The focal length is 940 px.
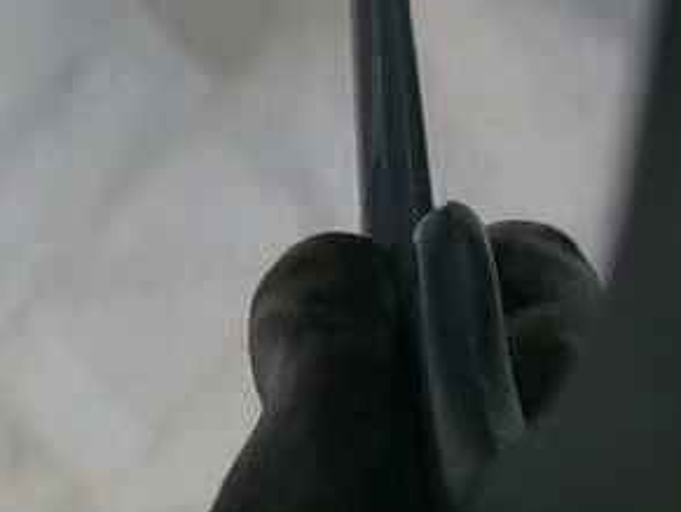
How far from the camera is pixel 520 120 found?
25.44 inches

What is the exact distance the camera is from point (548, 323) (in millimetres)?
96

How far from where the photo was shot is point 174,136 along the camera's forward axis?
0.669 metres

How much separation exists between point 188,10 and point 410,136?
0.612 m

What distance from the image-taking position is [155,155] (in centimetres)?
66.8

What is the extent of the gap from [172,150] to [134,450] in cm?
20.7

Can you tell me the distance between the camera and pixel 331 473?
0.073 m

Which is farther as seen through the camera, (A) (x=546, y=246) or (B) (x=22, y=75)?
(B) (x=22, y=75)

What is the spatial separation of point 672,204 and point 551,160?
0.560 metres

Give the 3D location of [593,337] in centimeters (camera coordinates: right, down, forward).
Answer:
(2.4, 0.8, 9.1)

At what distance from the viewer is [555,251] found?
0.343 feet

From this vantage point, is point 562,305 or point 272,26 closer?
point 562,305

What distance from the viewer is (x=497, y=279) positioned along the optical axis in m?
0.098

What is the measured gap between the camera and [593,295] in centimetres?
10.0

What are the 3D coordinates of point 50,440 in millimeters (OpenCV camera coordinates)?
(-191, 123, 628)

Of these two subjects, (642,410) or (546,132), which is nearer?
(642,410)

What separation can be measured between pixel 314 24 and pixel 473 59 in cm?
11.8

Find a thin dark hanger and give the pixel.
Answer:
[377,40]
